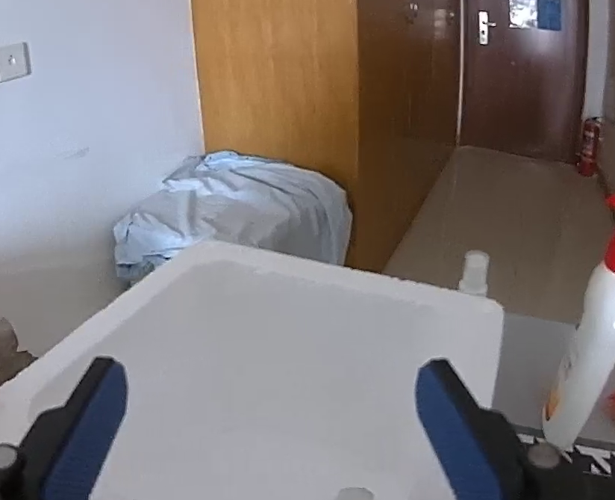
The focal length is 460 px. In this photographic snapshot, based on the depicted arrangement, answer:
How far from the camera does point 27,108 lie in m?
0.935

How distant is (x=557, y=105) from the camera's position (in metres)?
3.106

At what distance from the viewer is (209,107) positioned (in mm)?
1534

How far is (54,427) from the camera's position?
0.260 feet

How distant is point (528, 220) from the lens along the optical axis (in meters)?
2.373

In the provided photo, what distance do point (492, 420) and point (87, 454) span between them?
8.8 cm

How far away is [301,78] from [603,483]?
55.09 inches

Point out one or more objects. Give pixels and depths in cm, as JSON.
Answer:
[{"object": "white foam box", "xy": [240, 407], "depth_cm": 28.7}, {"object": "red pump", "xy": [598, 332], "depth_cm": 25.4}]

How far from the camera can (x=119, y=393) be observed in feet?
0.345

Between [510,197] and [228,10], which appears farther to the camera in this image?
[510,197]

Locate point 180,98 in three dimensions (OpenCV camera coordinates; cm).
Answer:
(-42.0, -51.0, 143.9)

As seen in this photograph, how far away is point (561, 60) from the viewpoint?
2933 mm

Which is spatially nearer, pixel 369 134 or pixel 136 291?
pixel 136 291

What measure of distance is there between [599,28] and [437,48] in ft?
5.360

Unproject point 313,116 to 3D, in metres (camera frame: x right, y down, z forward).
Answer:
(0.021, -0.415, 1.386)

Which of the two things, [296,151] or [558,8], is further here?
[558,8]

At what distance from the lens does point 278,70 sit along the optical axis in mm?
1361

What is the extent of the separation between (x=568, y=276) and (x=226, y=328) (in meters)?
2.041
